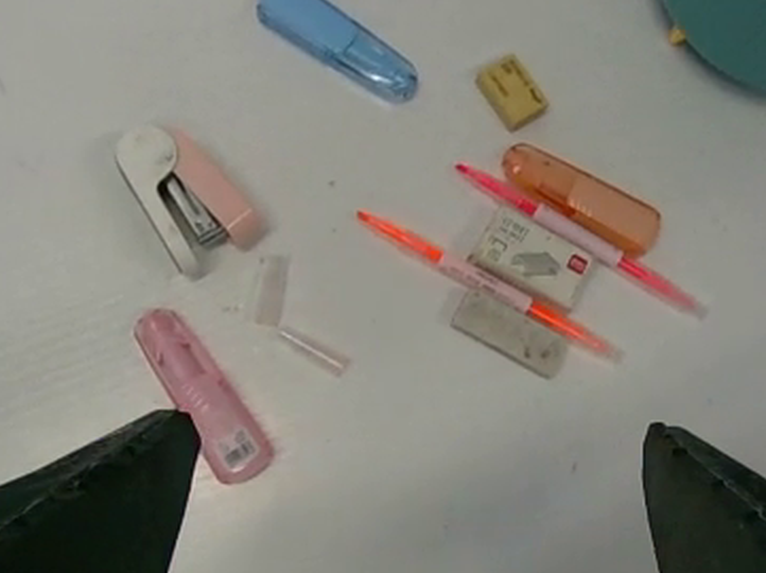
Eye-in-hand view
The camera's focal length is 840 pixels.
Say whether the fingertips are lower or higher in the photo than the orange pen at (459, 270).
The fingertips are lower in the photo.
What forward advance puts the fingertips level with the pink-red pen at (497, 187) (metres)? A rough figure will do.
0.24 metres along the approach axis.
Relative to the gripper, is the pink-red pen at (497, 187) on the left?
nope
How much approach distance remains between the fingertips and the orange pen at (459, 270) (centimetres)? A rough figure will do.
20 centimetres ahead.
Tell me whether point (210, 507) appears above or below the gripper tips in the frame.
Point (210, 507) appears below the gripper tips in the frame.
